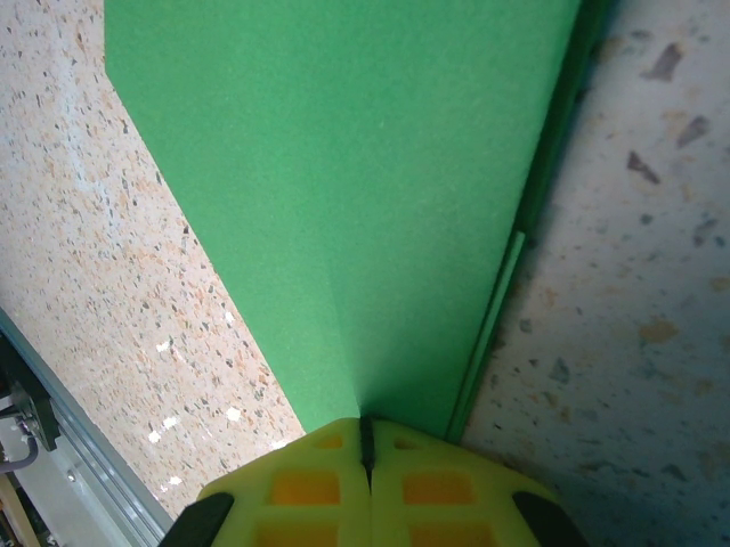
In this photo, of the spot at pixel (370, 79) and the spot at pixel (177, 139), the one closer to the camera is the spot at pixel (370, 79).
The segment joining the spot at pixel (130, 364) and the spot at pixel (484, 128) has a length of 0.18 metres.
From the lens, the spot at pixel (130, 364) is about 0.18 metres away.
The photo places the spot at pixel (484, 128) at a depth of 0.06 metres.
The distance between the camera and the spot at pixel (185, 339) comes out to 0.14 metres.
